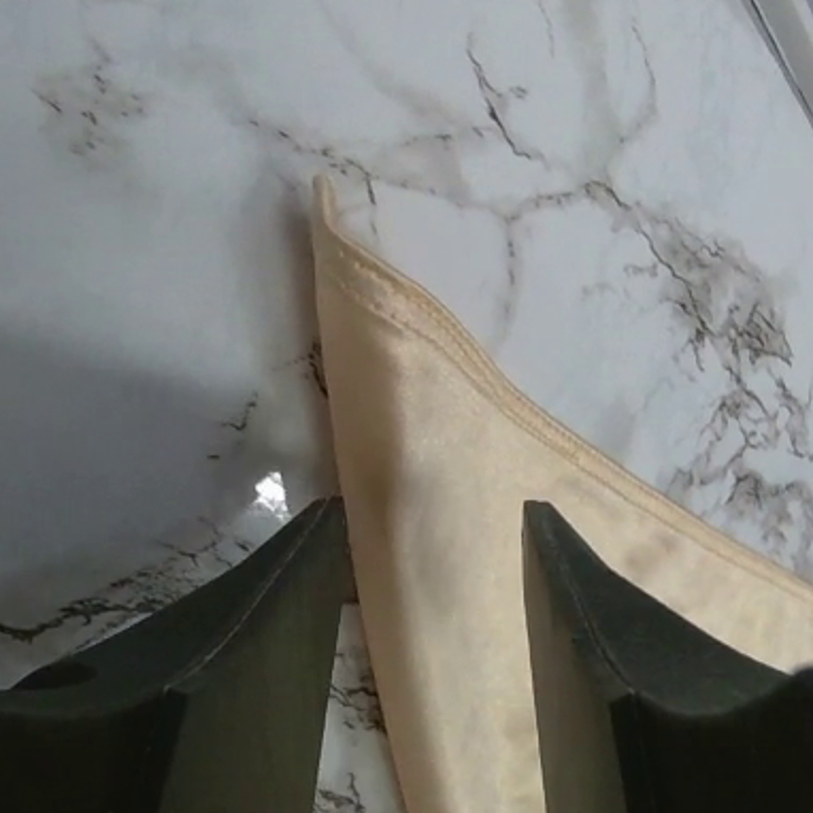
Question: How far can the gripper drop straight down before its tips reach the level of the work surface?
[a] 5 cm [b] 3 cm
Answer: [b]

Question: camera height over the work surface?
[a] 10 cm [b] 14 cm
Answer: [b]

